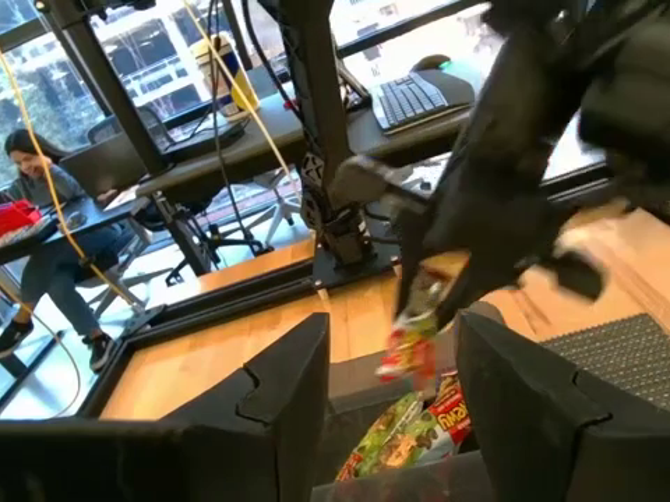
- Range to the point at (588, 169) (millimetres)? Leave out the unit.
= 605
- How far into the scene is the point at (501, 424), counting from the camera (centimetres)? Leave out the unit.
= 7.8
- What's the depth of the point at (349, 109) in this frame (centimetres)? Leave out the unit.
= 110.4
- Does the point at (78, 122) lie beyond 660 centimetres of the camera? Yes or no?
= No
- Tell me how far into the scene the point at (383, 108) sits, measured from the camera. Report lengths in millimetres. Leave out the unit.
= 997
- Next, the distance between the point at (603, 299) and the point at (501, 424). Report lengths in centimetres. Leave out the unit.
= 43.0
